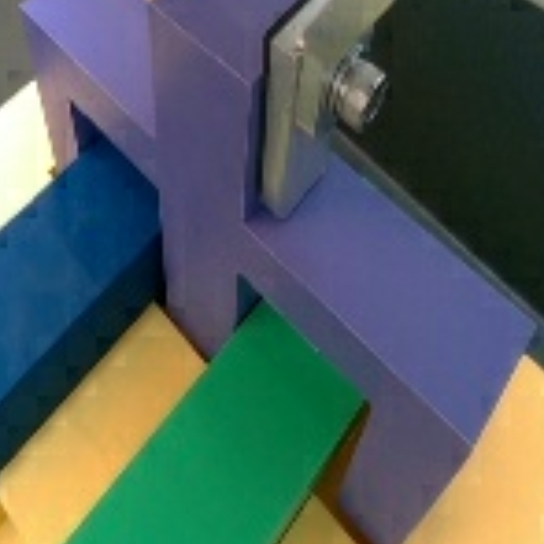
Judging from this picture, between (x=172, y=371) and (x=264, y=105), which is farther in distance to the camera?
(x=172, y=371)

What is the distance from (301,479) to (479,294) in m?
0.057

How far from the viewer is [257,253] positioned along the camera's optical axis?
0.148 m

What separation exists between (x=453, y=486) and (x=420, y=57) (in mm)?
149

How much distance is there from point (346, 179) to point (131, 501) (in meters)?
0.085

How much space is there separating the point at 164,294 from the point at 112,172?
38 mm

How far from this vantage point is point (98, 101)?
0.168 meters

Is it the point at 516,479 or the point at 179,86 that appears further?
the point at 516,479

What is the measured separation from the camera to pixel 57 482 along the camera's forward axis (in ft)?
0.568

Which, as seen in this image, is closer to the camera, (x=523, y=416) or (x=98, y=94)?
(x=98, y=94)

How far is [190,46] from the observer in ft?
0.408

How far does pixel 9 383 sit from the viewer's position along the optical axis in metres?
0.157

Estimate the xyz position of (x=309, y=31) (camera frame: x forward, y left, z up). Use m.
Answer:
(0.113, -0.007, 0.035)

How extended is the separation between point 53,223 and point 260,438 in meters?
0.083

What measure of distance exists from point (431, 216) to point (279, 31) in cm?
19.1

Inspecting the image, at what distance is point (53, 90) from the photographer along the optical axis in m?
0.188

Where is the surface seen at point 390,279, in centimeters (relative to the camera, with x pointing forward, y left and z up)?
(14.3, -2.8, -0.1)

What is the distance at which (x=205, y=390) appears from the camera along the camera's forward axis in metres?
0.163

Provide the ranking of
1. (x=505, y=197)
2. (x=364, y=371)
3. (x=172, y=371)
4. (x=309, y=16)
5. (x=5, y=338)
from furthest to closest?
(x=505, y=197), (x=172, y=371), (x=5, y=338), (x=364, y=371), (x=309, y=16)

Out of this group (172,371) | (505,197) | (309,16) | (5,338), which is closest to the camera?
(309,16)

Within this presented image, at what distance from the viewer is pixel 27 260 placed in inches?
6.80

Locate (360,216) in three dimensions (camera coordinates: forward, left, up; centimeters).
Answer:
(15.0, -2.2, 1.1)

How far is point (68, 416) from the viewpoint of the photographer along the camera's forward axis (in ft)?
0.594
